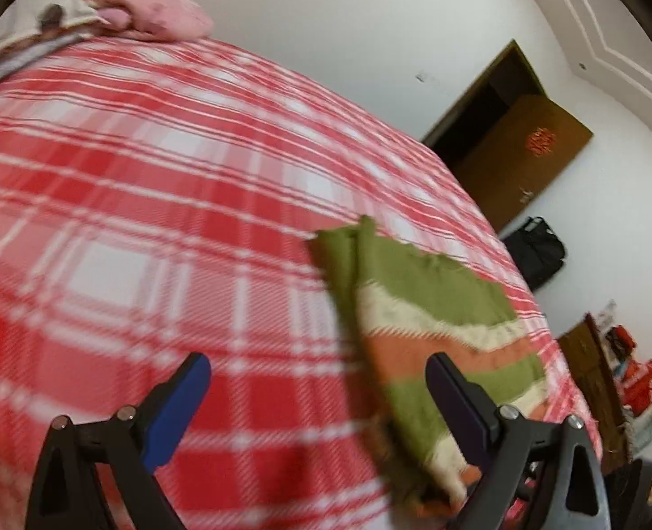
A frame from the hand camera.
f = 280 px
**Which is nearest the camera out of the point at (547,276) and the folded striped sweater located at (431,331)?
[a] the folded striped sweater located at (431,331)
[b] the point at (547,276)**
[a]

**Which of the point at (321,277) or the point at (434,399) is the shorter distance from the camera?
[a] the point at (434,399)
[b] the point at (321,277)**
[a]

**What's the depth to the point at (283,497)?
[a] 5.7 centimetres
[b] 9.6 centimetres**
[b]

